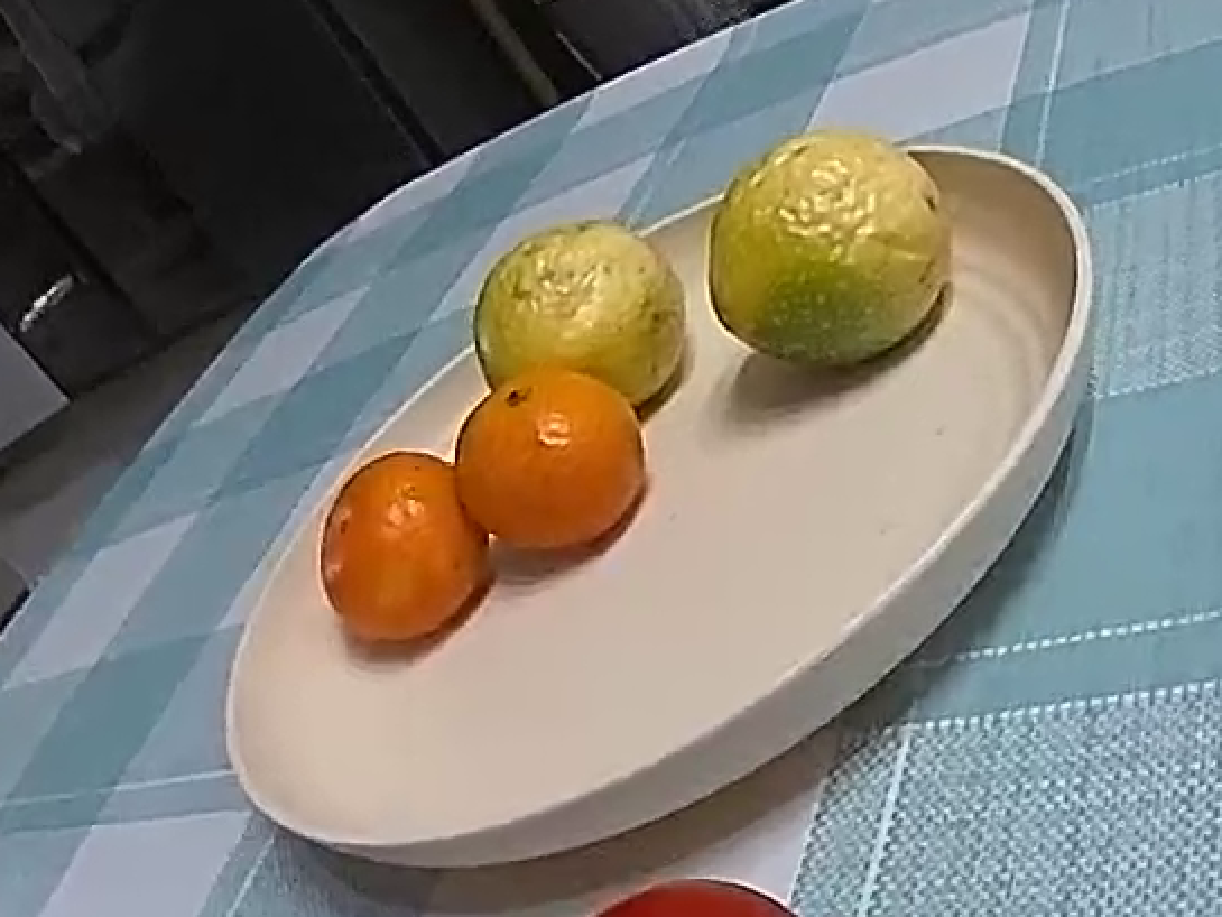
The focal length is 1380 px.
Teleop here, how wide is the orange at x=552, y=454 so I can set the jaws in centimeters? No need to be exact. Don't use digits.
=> Four centimetres
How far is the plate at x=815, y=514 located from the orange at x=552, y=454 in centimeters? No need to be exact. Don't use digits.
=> Six centimetres
